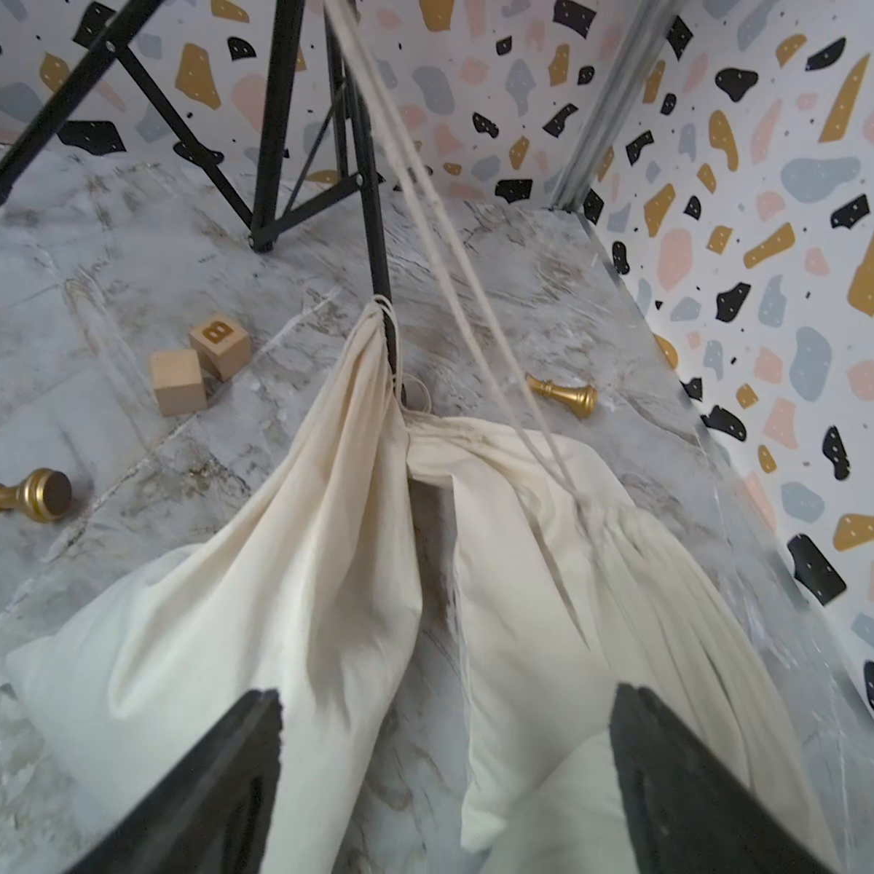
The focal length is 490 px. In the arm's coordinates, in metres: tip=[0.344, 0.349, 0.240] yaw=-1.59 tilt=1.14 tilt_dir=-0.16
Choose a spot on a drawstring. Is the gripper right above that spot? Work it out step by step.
Drawstring: pixel (460, 308)
Spot straight below the gripper: (351, 781)
Gap right in the image ≈ 0.063 m
Gap up in the image ≈ 0.368 m
Image right, in the arm's axes = (cos(yaw), sin(yaw)) = (cos(-1.59), sin(-1.59)) = (-0.019, -1.000)
Image up, in the arm's axes = (-sin(yaw), cos(yaw)) = (1.000, -0.019)
Move = gap right · image right + gap up · image up = 0.063 · (-0.019, -1.000) + 0.368 · (1.000, -0.019) = (0.367, -0.070) m
Goal = tip + move = (0.344, 0.349) + (0.367, -0.070) = (0.711, 0.279) m
Distance to move = √(0.367² + (-0.070)²) = 0.374 m
Lined up (within 0.02 m)? 0.374 ≥ 0.02, so no
